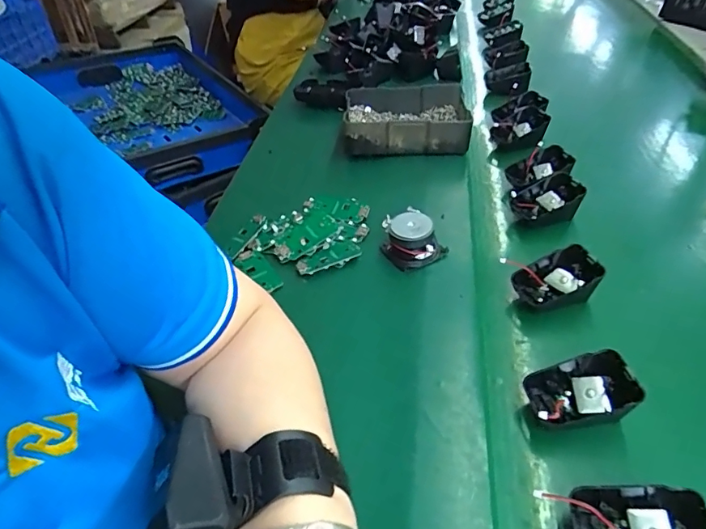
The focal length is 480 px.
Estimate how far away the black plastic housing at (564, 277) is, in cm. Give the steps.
Edges: (520, 301), (599, 262)
Real size ≈ 7.8 cm
Size in the image = √((599 − 520)² + (301 − 262)²) = 88 px
Depth = focal length × real size ÷ size in the image = 480 × 7.8 ÷ 88 = 42.5 cm
